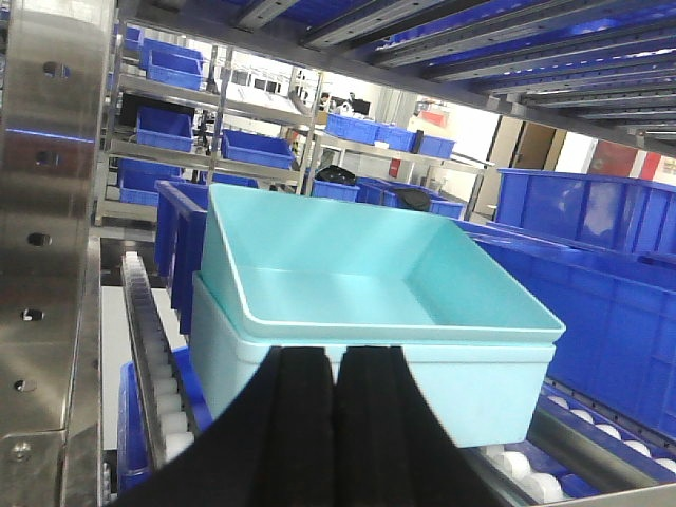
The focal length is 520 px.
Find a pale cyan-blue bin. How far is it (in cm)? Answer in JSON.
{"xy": [360, 274], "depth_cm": 71.9}
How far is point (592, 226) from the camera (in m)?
1.191
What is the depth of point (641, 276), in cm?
88.7
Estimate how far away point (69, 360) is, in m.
0.331
